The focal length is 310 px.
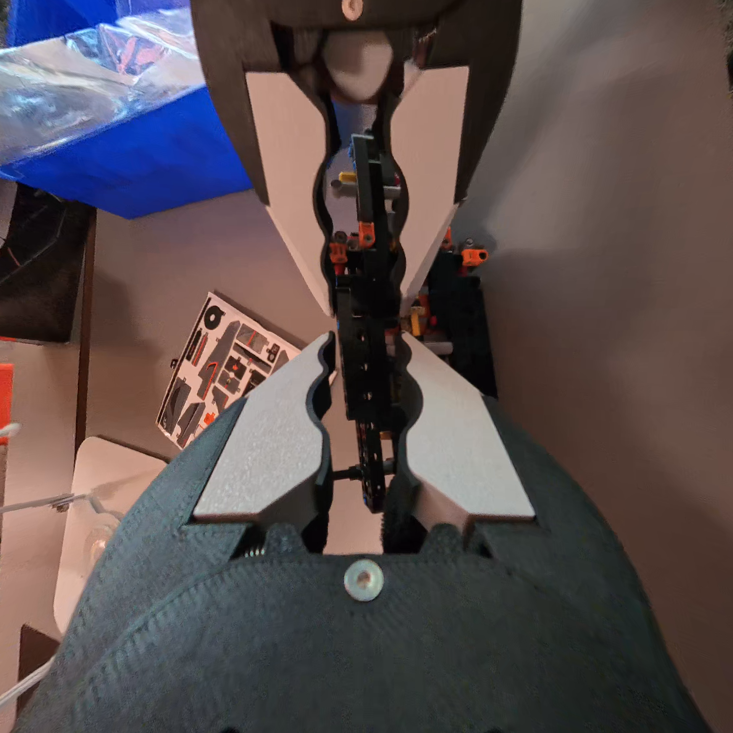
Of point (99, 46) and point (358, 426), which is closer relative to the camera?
point (358, 426)

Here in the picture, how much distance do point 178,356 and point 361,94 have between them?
0.29m

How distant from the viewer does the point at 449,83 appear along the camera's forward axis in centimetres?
9.8

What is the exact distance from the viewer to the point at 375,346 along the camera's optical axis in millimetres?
164

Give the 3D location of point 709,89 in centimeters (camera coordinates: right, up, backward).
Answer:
(19.4, 15.6, -17.4)

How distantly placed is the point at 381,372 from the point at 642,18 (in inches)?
10.62

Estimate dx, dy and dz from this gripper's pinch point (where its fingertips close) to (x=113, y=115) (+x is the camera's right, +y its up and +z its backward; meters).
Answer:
(-0.163, 0.147, -0.047)

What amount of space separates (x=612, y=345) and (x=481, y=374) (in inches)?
3.15

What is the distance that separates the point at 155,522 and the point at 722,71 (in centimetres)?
33.0

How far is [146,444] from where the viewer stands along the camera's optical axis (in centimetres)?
32.4

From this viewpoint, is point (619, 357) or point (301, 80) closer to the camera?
point (301, 80)

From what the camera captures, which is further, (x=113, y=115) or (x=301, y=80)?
(x=113, y=115)

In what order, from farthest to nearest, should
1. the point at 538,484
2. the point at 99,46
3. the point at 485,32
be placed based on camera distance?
1. the point at 99,46
2. the point at 485,32
3. the point at 538,484

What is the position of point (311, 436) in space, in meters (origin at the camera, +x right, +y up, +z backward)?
(-0.014, -0.018, -0.080)

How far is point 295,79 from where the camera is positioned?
0.328 feet

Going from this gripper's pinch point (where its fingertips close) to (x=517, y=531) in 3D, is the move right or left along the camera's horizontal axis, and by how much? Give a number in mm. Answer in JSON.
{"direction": "right", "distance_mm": 29}

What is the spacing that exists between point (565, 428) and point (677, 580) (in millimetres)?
92

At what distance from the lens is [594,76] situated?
19.5cm

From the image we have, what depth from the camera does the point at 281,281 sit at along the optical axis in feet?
0.90

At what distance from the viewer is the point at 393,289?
0.552 feet

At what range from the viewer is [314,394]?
9.6cm

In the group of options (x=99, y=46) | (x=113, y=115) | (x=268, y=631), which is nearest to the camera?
(x=268, y=631)

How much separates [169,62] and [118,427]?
339mm

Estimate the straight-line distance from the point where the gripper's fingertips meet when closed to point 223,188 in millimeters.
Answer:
250

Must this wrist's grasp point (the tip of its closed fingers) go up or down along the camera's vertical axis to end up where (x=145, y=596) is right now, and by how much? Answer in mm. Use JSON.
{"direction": "down", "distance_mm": 53}

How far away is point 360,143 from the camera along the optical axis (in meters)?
0.18

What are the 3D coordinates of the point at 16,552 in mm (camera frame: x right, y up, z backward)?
(-457, -244, -402)
